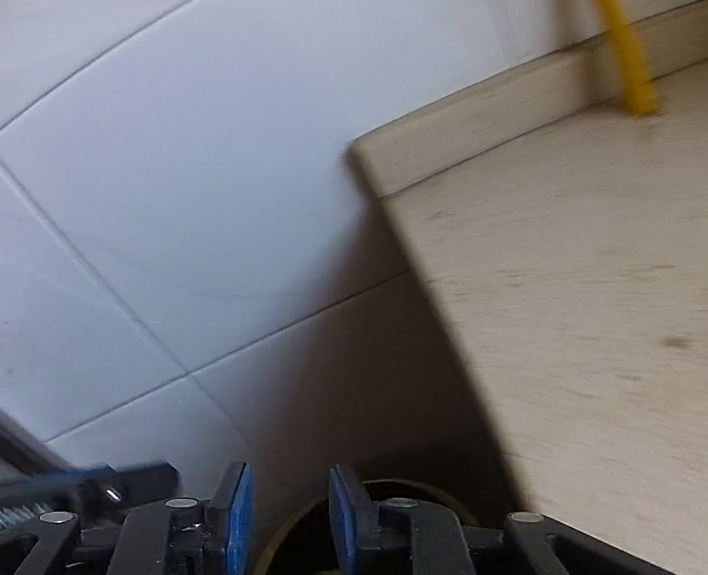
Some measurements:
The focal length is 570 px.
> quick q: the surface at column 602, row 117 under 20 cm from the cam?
No
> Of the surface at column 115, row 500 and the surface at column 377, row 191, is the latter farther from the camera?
Yes
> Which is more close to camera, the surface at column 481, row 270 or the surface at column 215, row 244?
The surface at column 481, row 270
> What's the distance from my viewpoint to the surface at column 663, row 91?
Roughly 35.0 cm
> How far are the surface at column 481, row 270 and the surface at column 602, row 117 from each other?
Roughly 15.8 cm
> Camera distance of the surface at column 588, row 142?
Roughly 34.4 cm
